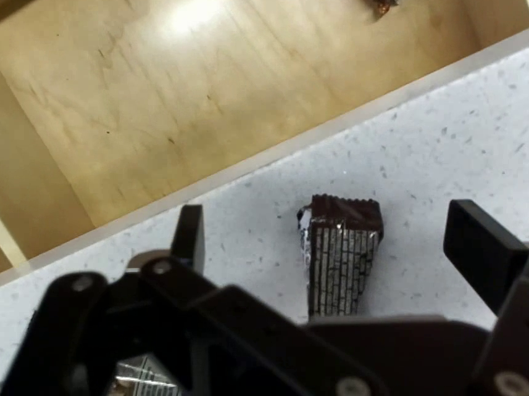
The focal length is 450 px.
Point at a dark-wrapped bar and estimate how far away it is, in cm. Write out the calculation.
Location: (343, 260)
Edges: (304, 258), (376, 250)
Apparent size = √((376 − 304)² + (258 − 250)²) = 72 px
Actual size ≈ 2.9 cm
Distance from the camera = focal length × actual size / apparent size = 450 × 2.9 / 72 = 18.1 cm
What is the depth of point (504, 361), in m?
0.073
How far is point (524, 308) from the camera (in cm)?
8.7
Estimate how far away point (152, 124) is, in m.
0.369
